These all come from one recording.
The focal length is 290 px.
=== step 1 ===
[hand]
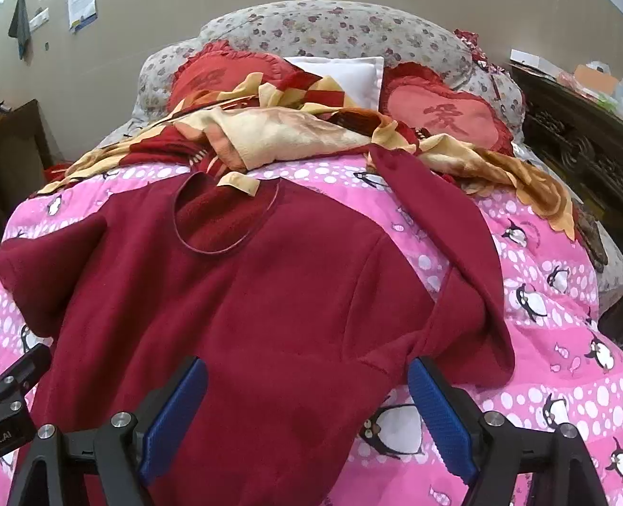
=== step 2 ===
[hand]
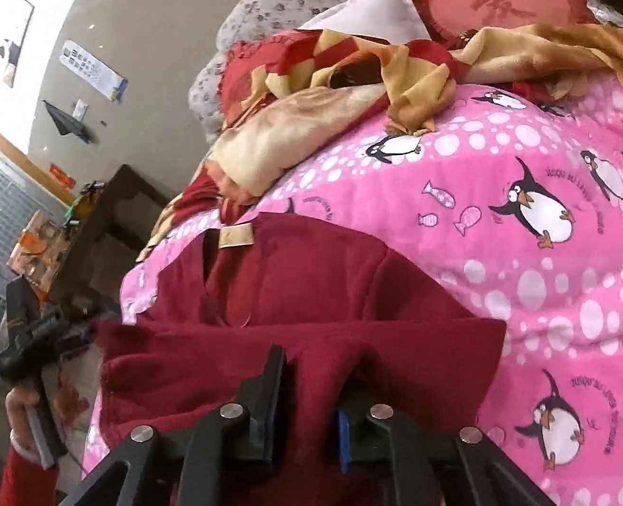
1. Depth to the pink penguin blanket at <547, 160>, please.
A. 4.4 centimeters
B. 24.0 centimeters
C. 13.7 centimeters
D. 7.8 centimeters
C
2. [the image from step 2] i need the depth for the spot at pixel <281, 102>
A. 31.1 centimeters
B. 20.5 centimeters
A
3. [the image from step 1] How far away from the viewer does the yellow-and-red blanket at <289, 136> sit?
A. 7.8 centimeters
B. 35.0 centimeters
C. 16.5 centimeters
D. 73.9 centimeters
B
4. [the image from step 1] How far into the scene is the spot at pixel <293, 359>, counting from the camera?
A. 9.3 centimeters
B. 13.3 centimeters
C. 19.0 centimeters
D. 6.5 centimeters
C
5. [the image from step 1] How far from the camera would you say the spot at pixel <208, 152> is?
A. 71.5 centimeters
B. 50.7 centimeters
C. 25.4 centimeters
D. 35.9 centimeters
D
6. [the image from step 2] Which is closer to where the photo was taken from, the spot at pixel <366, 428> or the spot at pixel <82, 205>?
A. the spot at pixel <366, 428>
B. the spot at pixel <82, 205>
A
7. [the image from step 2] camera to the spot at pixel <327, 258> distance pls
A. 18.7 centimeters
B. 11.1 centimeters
A
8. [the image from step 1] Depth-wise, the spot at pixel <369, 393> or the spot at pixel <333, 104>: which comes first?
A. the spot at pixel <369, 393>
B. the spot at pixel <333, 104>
A
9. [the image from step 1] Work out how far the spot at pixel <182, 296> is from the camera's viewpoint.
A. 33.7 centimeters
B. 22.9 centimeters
B
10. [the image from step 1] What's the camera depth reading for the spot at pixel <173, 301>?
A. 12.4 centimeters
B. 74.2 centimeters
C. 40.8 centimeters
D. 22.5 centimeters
D
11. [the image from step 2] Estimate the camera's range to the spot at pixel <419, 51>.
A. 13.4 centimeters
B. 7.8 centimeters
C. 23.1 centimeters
C
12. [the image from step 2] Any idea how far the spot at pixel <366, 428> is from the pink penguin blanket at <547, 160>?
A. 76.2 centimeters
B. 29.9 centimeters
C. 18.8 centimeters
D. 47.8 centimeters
C
